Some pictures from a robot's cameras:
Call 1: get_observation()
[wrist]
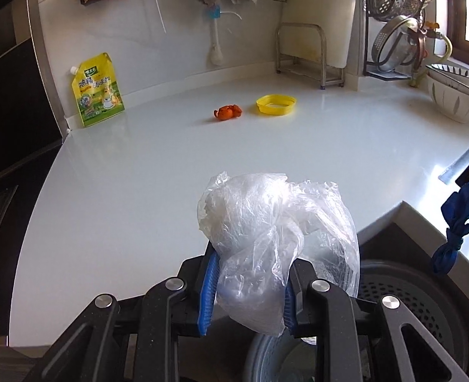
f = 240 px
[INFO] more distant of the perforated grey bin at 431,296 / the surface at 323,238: The perforated grey bin at 431,296.
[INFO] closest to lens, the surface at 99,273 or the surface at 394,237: The surface at 99,273.
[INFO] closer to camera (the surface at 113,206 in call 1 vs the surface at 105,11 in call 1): The surface at 113,206 in call 1.
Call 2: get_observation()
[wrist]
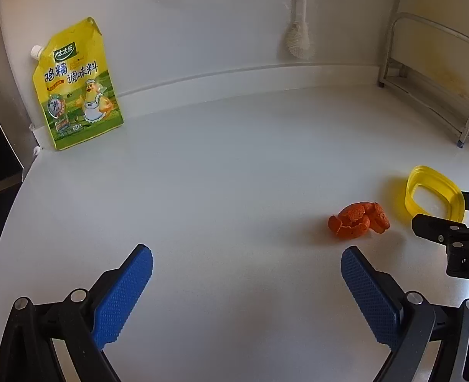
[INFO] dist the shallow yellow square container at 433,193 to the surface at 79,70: 0.474 meters.
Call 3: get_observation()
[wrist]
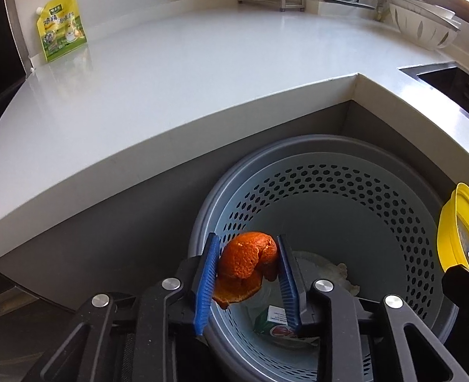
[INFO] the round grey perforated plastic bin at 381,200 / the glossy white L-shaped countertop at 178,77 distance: 0.285 meters.
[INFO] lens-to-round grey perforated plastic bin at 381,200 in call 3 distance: 0.263 meters.
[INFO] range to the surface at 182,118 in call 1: 0.461 meters.
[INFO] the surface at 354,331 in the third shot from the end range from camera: 0.054 meters.
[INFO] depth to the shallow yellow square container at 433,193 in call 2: 0.185 meters.
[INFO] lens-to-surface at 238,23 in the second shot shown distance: 0.278 meters.
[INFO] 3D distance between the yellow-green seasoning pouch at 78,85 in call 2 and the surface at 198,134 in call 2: 0.199 meters.
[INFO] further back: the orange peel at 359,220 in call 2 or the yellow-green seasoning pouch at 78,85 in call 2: The yellow-green seasoning pouch.
